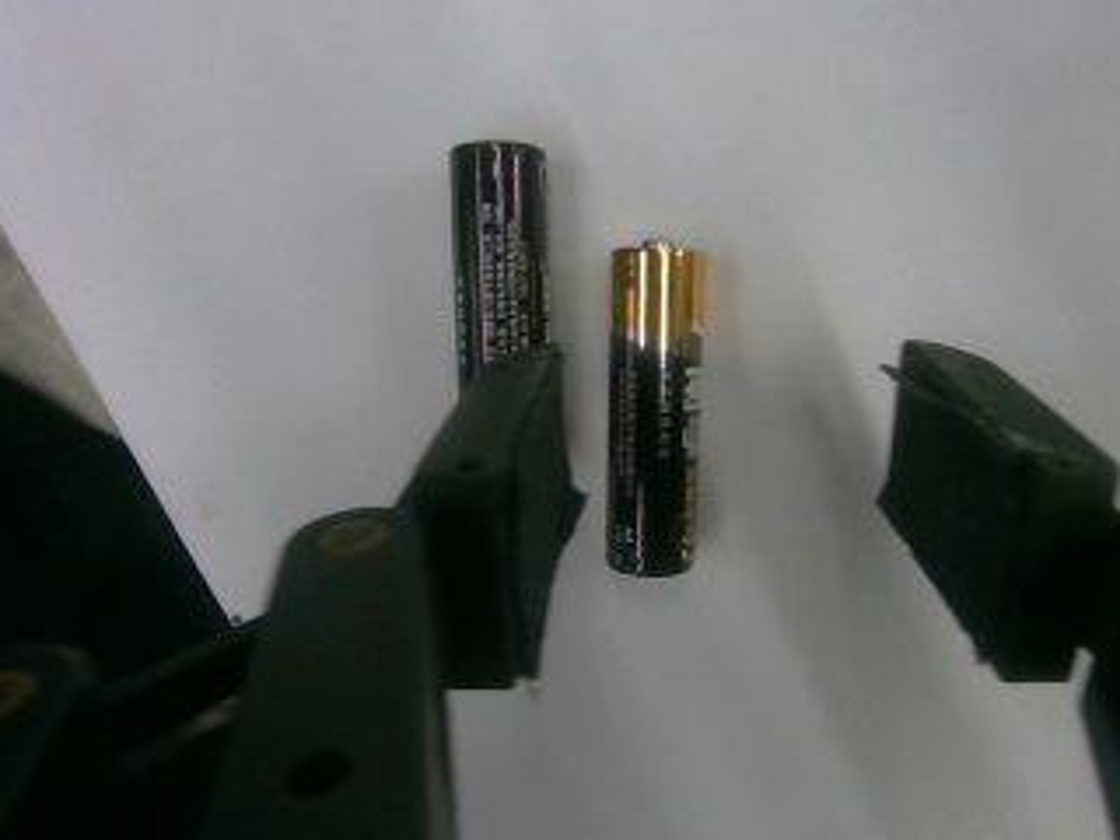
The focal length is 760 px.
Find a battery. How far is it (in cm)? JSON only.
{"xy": [656, 271], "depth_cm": 10.9}
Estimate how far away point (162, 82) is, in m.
0.119
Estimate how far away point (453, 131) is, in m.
0.119
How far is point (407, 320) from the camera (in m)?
0.123
